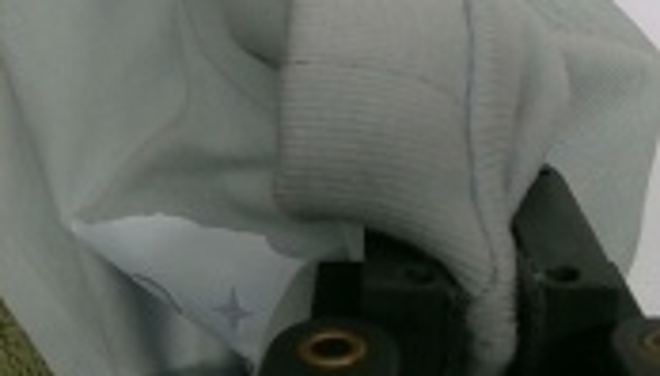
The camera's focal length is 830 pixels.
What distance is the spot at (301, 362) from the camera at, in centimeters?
approximately 7.2cm
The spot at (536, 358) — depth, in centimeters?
approximately 8.1cm
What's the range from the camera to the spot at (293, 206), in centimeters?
approximately 9.3cm
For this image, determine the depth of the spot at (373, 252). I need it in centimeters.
approximately 9.1cm
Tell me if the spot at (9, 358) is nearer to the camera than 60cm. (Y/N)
Y
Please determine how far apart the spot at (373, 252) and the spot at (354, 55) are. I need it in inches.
approximately 0.9in
